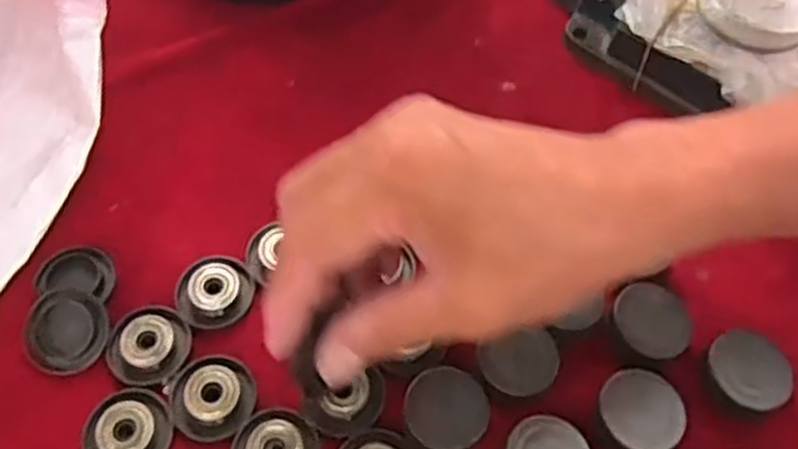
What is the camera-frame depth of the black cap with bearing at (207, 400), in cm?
31.1
